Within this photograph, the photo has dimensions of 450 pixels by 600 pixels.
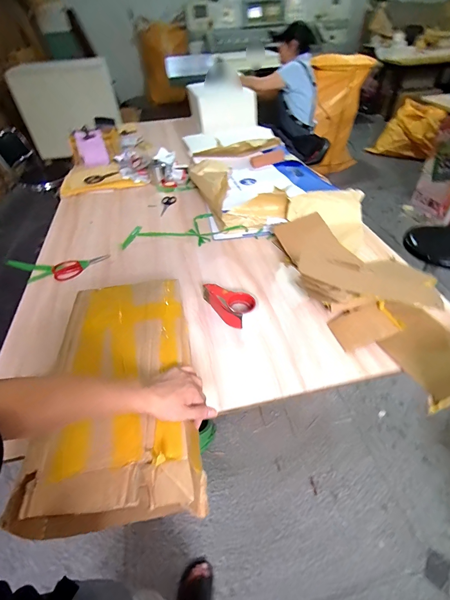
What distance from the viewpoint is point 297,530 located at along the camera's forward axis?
43.93 inches

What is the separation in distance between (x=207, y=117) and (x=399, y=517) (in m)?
2.215

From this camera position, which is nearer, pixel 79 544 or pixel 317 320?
pixel 317 320

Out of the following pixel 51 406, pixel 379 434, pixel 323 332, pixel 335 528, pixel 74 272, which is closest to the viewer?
pixel 51 406

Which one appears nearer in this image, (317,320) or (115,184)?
(317,320)

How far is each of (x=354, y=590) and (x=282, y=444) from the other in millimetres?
492

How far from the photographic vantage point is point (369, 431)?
1349 mm

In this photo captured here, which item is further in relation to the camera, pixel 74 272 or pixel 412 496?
pixel 412 496

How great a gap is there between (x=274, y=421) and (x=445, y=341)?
0.890 metres

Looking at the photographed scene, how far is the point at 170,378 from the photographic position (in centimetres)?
55.1

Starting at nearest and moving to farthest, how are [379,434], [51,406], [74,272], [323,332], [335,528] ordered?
1. [51,406]
2. [323,332]
3. [74,272]
4. [335,528]
5. [379,434]

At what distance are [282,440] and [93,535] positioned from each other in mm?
822

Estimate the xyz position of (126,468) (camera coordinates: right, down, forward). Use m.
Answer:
(-0.155, 0.264, 0.469)

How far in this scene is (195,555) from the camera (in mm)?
1091

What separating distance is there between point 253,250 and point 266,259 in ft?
0.232

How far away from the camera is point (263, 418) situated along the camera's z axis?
140.2 centimetres

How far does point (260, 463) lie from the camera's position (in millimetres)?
1274

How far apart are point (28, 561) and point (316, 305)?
1389mm

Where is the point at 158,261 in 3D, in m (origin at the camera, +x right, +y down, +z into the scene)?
(-0.235, -0.135, 1.063)

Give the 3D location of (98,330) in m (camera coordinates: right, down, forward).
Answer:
(-0.289, 0.069, 0.683)

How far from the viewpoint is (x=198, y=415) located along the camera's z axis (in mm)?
527

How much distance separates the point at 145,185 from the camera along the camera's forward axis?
143.9cm

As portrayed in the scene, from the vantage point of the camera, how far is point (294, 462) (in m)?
1.259
